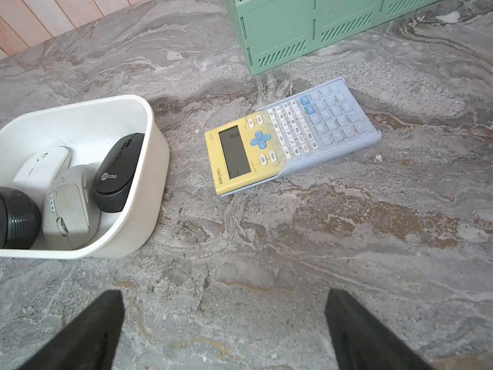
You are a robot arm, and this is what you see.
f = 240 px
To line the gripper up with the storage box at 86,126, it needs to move 185 mm left.
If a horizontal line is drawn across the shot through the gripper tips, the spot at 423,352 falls below it.
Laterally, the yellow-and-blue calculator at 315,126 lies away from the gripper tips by 88 mm right.
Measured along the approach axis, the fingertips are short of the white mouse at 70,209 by 148 mm.
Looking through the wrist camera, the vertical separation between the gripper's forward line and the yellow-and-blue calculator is 12 mm up.
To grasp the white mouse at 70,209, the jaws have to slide left.
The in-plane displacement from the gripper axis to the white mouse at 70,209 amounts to 171 mm left and 67 mm down.
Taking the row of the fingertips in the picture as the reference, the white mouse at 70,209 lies above it.
